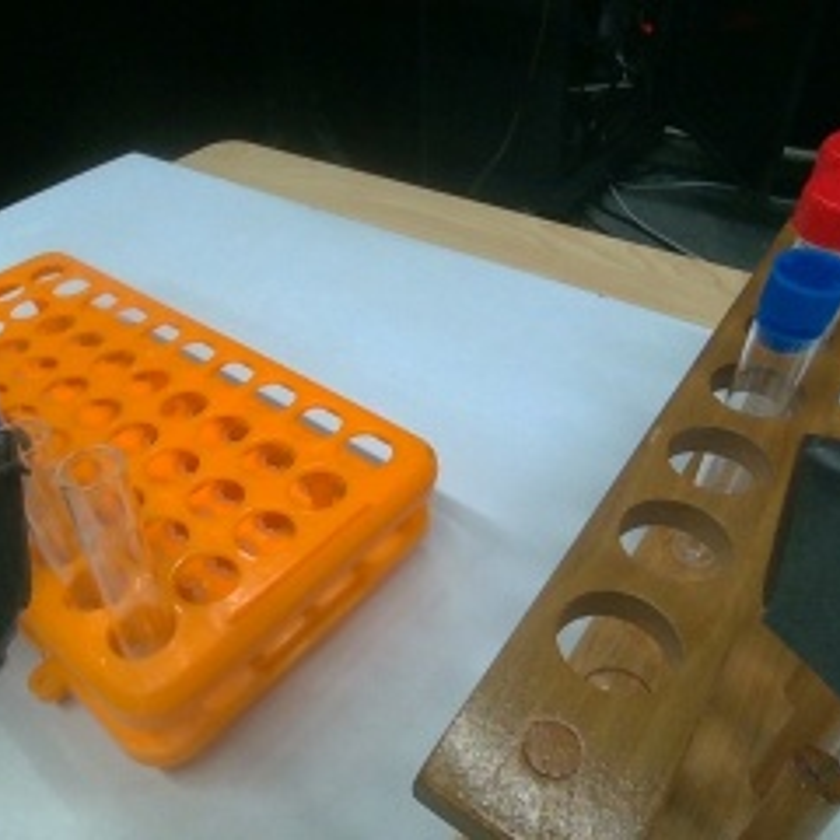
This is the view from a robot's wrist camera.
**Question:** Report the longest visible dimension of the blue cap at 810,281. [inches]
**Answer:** Approx. 0.9 inches.

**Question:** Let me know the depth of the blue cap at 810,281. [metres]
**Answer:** Approx. 0.159 metres.

